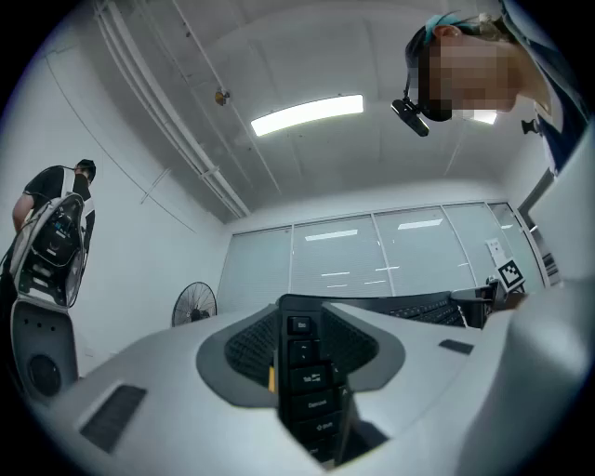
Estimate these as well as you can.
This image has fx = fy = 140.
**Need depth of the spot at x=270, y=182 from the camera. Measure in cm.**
around 183.8 cm

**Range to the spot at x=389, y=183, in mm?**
around 1308 mm

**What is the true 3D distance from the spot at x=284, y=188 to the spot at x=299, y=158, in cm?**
around 50.7 cm

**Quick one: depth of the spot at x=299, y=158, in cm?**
around 175.1 cm

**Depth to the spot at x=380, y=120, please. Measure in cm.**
around 125.9 cm

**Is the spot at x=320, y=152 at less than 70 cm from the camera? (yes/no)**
no

